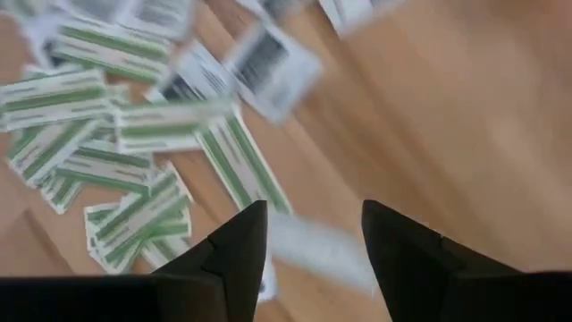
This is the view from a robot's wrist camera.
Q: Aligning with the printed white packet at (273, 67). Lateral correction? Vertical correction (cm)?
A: Left 2.3cm, then up 4.7cm.
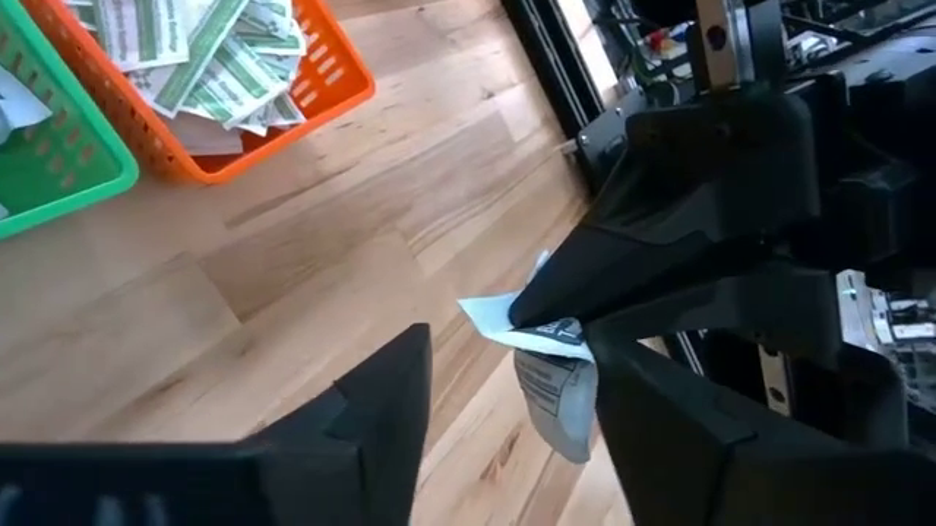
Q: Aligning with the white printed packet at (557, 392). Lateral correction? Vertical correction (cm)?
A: Right 1.0cm, then down 0.9cm.
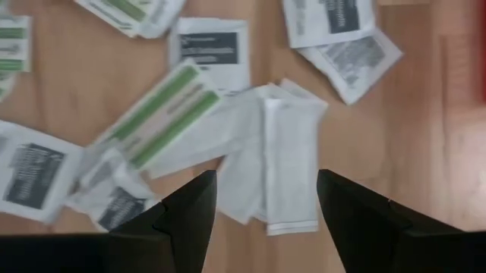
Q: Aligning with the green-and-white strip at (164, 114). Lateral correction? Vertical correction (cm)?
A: Left 6.3cm, then up 1.5cm.
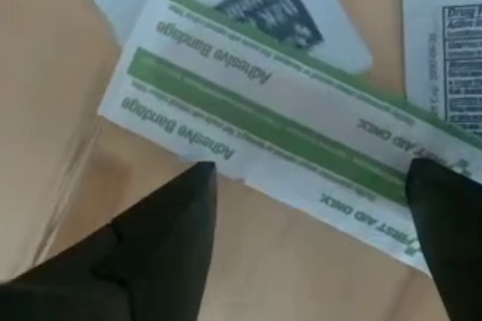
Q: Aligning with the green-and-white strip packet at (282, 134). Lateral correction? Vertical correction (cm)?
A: Left 0.9cm, then up 0.8cm.
